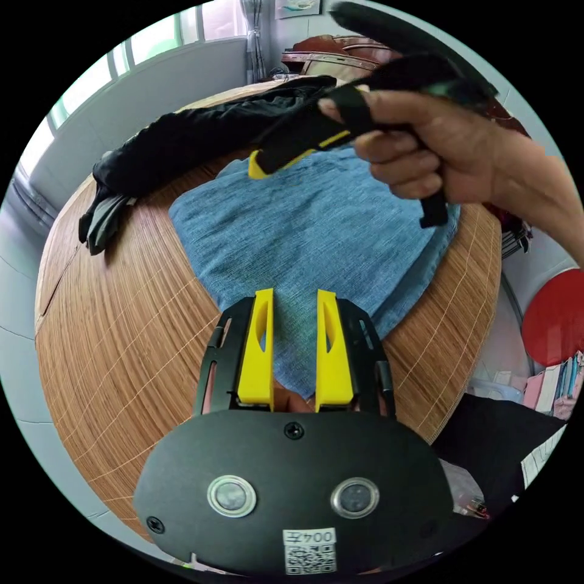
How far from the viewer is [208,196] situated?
22.6cm

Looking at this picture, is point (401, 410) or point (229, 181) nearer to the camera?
point (401, 410)

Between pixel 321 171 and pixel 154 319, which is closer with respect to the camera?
pixel 154 319

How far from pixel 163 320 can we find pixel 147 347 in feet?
0.19

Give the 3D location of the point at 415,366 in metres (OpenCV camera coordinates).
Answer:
(0.181, 0.104, 0.207)

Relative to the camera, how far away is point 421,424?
0.18 metres

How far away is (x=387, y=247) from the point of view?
22.8cm

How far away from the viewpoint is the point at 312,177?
0.877 ft

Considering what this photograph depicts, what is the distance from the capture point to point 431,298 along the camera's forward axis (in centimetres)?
23.9

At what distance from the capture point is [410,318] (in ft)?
0.75

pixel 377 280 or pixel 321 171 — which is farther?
pixel 321 171

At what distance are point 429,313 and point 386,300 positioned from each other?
0.320 ft

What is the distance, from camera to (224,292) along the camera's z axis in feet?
0.63

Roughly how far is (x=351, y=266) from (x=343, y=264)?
1.2 centimetres

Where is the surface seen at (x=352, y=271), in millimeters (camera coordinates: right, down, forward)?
(76, -33, 215)

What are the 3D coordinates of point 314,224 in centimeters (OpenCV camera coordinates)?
(3.0, -10.7, 23.7)

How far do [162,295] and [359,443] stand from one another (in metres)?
0.31

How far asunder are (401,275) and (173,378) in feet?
1.20

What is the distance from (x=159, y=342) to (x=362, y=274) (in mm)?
315

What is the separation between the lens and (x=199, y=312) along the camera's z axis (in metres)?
0.23

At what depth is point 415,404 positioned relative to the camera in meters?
0.19
